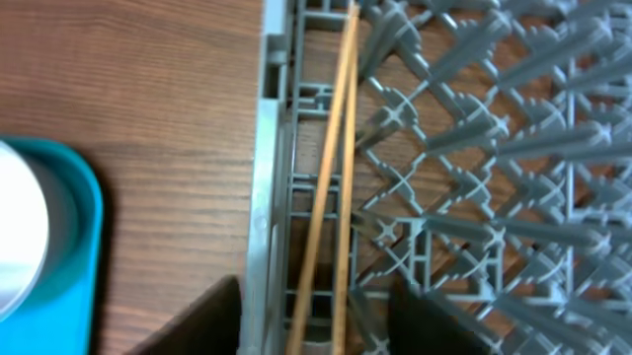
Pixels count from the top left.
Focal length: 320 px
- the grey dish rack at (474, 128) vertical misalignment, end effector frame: Up: 2.4 cm
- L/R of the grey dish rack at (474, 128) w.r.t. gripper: Right
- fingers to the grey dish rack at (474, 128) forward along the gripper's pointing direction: 9.2 cm
